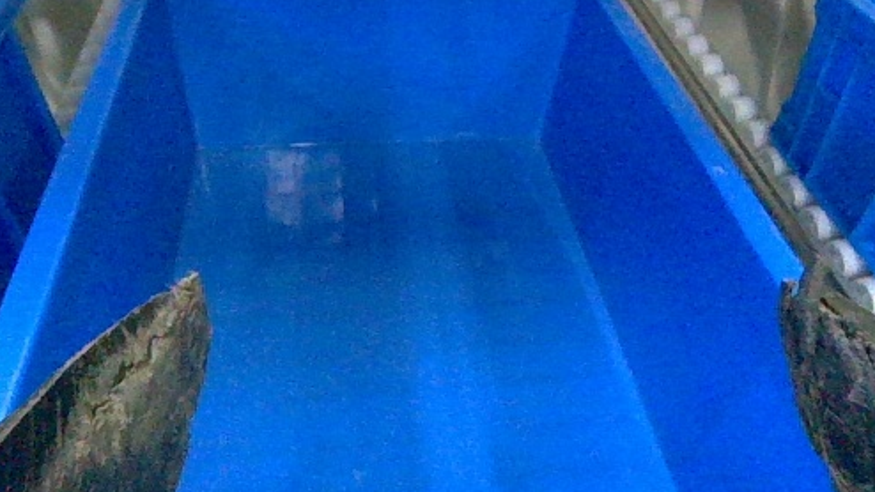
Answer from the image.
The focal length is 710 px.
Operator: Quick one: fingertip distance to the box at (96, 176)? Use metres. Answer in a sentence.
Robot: That's about 0.336 m.
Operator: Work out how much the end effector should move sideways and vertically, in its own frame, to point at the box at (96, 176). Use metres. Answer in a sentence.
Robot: Go 0.189 m left and 0.133 m down.
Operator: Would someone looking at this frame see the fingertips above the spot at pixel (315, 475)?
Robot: Yes.
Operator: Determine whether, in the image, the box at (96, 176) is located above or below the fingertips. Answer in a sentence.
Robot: The box at (96, 176) appears above the fingertips in the image.
